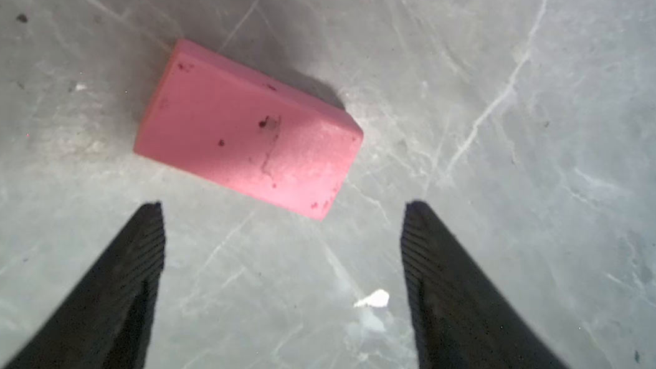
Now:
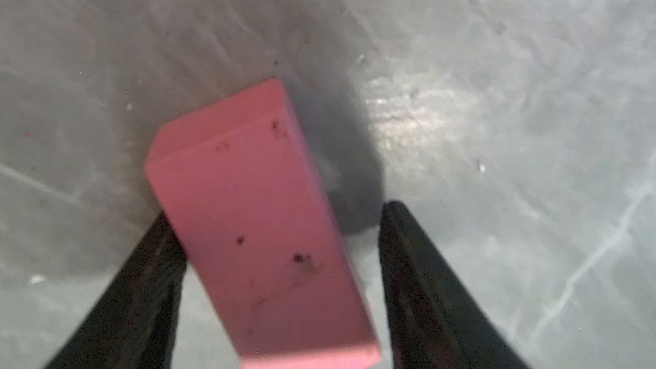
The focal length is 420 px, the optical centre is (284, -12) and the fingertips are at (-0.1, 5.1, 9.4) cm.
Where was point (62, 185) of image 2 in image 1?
[115, 5]
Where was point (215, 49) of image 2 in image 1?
out of view
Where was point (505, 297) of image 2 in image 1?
[432, 133]
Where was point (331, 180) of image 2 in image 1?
[320, 23]
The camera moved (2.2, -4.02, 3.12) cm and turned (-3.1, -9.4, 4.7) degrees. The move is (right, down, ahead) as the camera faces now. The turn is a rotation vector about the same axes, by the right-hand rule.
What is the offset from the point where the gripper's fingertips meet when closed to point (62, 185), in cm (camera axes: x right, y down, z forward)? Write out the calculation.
Same point in image 1: (115, 5)
Lens distortion: small
Corrected for the turn = (115, 5) rotated by (3.1, 9.4, -4.7) degrees = (192, -8)
Shift in y = -8 − 185 = -193 px
Pixels from centre = -8 − (-12) = 4 px
Depth = (focal length × move down − pixels from centre × move ahead) ÷ shift = (420 × (-4.02) − 4 × 3.12) ÷ (-193) = (-1688.4 − 12.48) ÷ (-193) = -1700.88 ÷ (-193) = 8.8 cm
Right of the camera ≈ -4.7 cm
Down from the camera ≈ 3.9 cm
Offset = (right, down, depth) − fingertips = (-4.7, 3.9, 8.8) − (-0.1, 5.1, 9.4) = (-4.6, -1.2, -0.6) cm
If I closed now, would that point be between the fingertips? maybe
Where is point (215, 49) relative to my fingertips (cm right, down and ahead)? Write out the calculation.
Same point in image 1: out of view, so can't triangulate
Depth ≈ 8.9 cm
Right of the camera = (x − centre x) × depth ÷ focal length = (215 − 284) × 8.9 ÷ 420 = -1.5 cm
Down from the camera = (y − centre y) × depth ÷ focal length = (49 − (-12)) × 8.9 ÷ 420 = 1.3 cm
Offset = (right, down, depth) − fingertips = (-1.5, 1.3, 8.9) − (-0.1, 5.1, 9.4) = (-1.4, -3.8, -0.5) cm
If I closed now, would that point be between the fingertips? no
